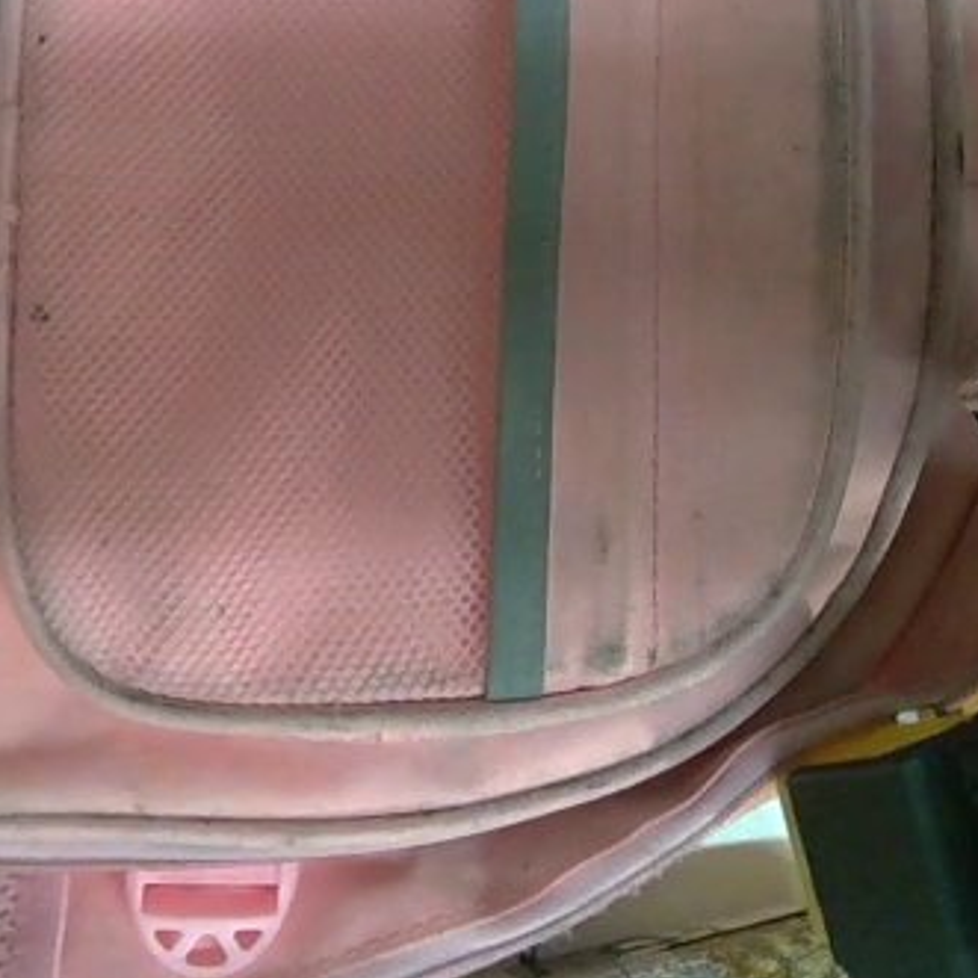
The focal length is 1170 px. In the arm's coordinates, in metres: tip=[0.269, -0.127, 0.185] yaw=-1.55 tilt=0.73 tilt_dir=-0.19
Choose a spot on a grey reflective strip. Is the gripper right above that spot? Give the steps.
Grey reflective strip: pixel (536, 161)
Spot straight below the gripper: (317, 682)
Error right in the image ≈ 0.035 m
Error up in the image ≈ 0.087 m
Image right, in the arm's axes = (cos(yaw), sin(yaw)) = (cos(-1.55), sin(-1.55)) = (0.021, -1.000)
Image up, in the arm's axes = (-sin(yaw), cos(yaw)) = (1.000, 0.021)
Move = error right * image right + error up * image up = 0.035 * (0.021, -1.000) + 0.087 * (1.000, 0.021) = (0.088, -0.033) m
Goal = tip + move = (0.269, -0.127) + (0.088, -0.033) = (0.357, -0.160) m
Length of the move = sqrt(0.088^2 + (-0.033)^2) = 0.094 m
Lined up (within 0.02 m)? 0.094 >= 0.02, so no
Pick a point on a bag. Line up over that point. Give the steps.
Bag: pixel (477, 93)
Spot straight below the gripper: (317, 682)
Error right in the image ≈ 0.025 m
Error up in the image ≈ 0.100 m
Image right, in the arm's axes = (cos(yaw), sin(yaw)) = (cos(-1.55), sin(-1.55)) = (0.021, -1.000)
Image up, in the arm's axes = (-sin(yaw), cos(yaw)) = (1.000, 0.021)
Move = error right * image right + error up * image up = 0.025 * (0.021, -1.000) + 0.100 * (1.000, 0.021) = (0.101, -0.023) m
Goal = tip + move = (0.269, -0.127) + (0.101, -0.023) = (0.370, -0.150) m
Length of the move = sqrt(0.101^2 + (-0.023)^2) = 0.104 m
Lined up before moving (within 0.02 m)? 0.104 >= 0.02, so no
